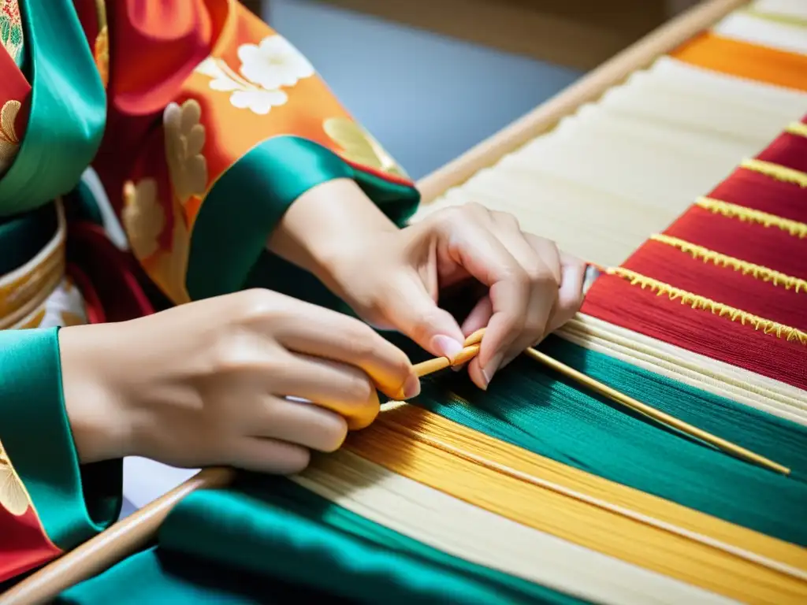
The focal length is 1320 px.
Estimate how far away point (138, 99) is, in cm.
71.4
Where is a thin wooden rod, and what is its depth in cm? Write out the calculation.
Position in the image: (640, 409)
Endpoints: (472, 335), (788, 473)
Apparent span = sqrt((788 - 472)^2 + (473 - 335)^2) = 345 px
Physical span: about 15.0 cm
Depth = focal length * physical span / apparent span = 1320 * 15.0 / 345 = 57.4 cm
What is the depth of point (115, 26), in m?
0.693
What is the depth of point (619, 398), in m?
0.578
